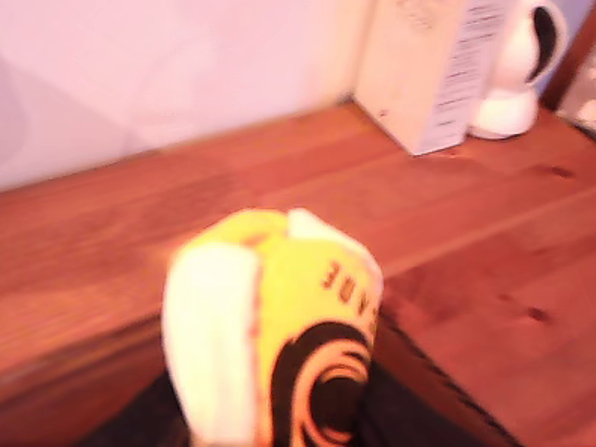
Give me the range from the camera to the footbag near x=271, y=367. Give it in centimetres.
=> 8.8 cm.
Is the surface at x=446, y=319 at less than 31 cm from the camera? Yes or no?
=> No.
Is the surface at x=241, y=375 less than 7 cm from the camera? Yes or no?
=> No.
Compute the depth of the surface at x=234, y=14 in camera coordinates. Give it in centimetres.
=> 48.8 cm.
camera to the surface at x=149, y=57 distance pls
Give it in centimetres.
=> 47.5 cm.
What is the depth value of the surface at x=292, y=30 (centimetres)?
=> 53.0 cm.
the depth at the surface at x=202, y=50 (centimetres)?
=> 49.7 cm.
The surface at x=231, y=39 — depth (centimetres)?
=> 50.4 cm.
